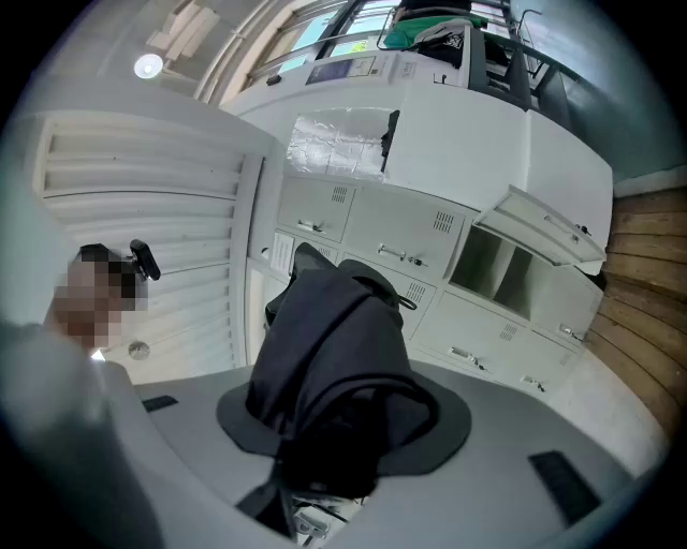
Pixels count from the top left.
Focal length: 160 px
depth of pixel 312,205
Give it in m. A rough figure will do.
Around 0.73m.
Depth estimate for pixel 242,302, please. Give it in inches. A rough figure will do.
69in from the camera.
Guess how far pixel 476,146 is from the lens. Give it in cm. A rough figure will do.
38cm from the camera.
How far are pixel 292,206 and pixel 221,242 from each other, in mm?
~1238mm
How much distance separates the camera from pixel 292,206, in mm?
About 786mm.
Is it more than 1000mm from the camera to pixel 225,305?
yes
